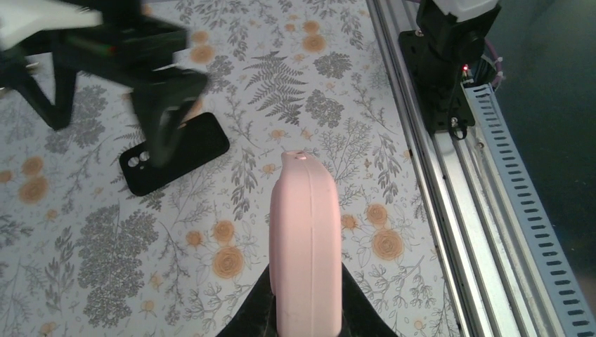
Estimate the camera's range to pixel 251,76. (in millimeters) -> Roughly 506 mm from the viewpoint.
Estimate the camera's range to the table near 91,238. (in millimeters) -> Roughly 400 mm from the viewpoint.
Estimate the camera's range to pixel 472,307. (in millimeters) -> Roughly 355 mm from the viewpoint.
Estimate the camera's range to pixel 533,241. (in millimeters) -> Roughly 381 mm from the viewpoint.
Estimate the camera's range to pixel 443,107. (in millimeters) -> Roughly 449 mm from the viewpoint.
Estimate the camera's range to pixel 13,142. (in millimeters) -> Roughly 464 mm from the viewpoint.
